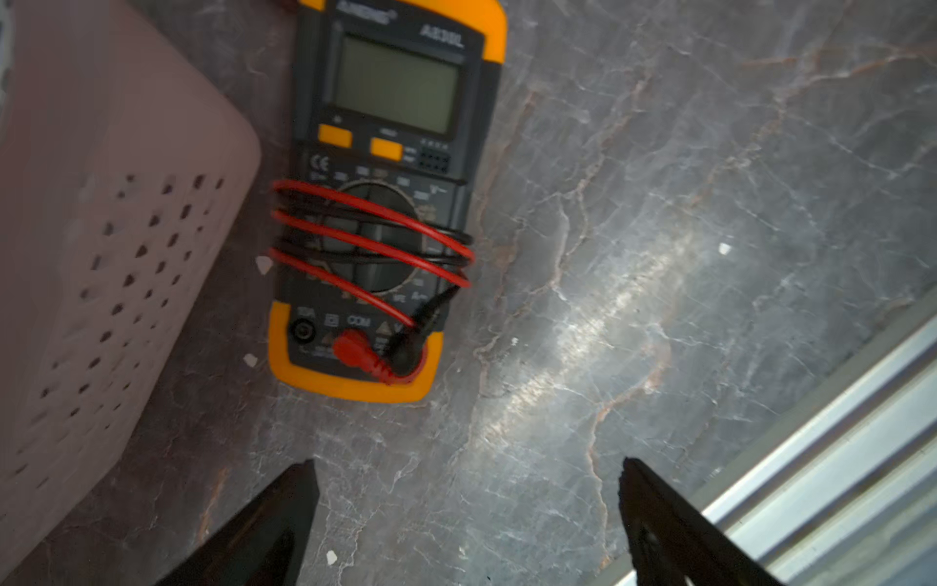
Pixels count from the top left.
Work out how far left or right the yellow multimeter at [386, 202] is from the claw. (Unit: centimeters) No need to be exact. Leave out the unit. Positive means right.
-3
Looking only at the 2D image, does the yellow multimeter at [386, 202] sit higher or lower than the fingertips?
higher
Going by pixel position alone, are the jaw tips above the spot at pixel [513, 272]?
no
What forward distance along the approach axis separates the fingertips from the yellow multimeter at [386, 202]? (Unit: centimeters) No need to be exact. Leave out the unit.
5
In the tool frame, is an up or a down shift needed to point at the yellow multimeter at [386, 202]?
up
